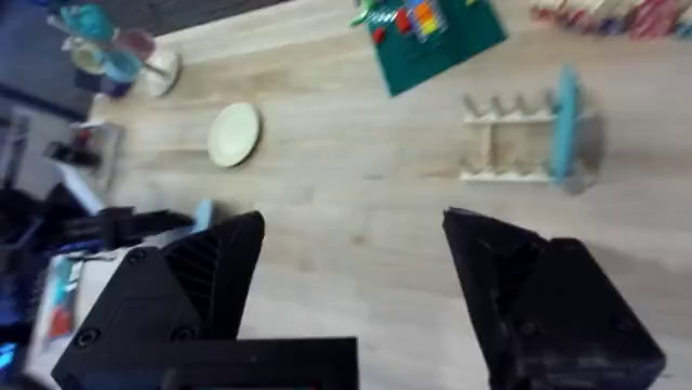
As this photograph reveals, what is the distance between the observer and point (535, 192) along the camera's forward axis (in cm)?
41.3

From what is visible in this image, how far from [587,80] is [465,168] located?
15.3 centimetres

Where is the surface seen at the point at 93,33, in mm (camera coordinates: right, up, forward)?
(-433, 262, 665)

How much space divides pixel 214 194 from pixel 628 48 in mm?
597

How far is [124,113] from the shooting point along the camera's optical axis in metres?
0.88

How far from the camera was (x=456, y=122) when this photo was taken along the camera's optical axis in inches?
18.75

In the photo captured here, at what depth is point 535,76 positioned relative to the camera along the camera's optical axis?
0.44 metres

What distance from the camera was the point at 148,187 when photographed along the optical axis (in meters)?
0.77

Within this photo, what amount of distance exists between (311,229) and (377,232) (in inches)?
4.03

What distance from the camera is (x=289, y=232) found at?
56.7 centimetres

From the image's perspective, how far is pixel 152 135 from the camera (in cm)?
79.9

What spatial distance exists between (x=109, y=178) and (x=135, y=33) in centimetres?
31.1

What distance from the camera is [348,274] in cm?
50.3

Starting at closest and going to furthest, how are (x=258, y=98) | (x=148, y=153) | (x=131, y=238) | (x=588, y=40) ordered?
(x=588, y=40)
(x=131, y=238)
(x=258, y=98)
(x=148, y=153)

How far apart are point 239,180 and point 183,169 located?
0.15 meters

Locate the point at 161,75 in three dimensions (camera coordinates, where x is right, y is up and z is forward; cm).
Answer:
(-38.4, 23.1, 80.4)

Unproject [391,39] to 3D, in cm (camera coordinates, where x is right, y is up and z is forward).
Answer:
(5.8, 20.8, 55.2)

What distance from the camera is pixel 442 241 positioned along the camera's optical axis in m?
0.45

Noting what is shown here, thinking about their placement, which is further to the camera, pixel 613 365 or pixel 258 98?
pixel 258 98

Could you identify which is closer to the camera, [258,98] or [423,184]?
[423,184]

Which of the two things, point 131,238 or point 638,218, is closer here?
point 638,218

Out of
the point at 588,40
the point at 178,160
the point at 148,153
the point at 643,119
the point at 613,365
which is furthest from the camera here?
the point at 148,153

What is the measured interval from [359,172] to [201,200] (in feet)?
1.01
